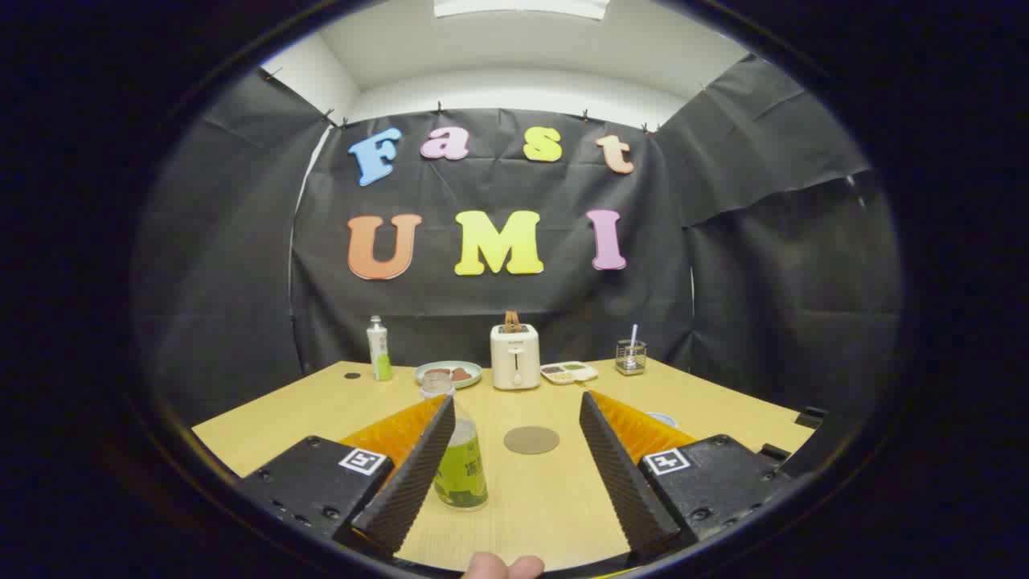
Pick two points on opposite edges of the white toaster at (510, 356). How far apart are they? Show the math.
Physical size ≈ 12.1 cm
Edge pixels: (491, 358), (539, 355)
Apparent size = √((539 − 491)² + (358 − 355)²) = 48 px
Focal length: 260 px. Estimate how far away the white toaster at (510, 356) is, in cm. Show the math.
Depth = focal length × physical size / apparent size = 260 × 12.1 / 48 = 65.5 cm
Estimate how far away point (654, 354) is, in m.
1.036
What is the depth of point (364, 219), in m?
0.893
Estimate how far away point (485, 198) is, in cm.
100.2
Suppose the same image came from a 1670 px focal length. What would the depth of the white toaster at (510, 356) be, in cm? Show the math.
Depth = focal length × physical size / apparent size = 1670 × 12.1 / 48 = 421.0 cm
